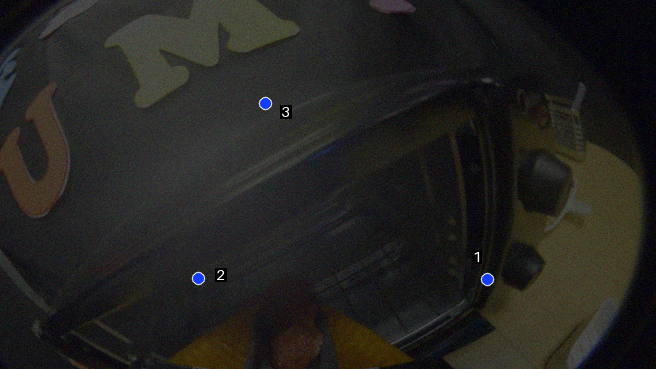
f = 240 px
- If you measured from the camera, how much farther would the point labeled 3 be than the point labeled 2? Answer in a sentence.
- The point labeled 3 is more remote from the camera than the point labeled 2 by 155 mm.
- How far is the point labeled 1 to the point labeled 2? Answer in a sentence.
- The straight-line distance between the point labeled 1 and the point labeled 2 is 296 mm.
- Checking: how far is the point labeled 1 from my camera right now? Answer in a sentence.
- The point labeled 1 is at a depth of 121 mm.
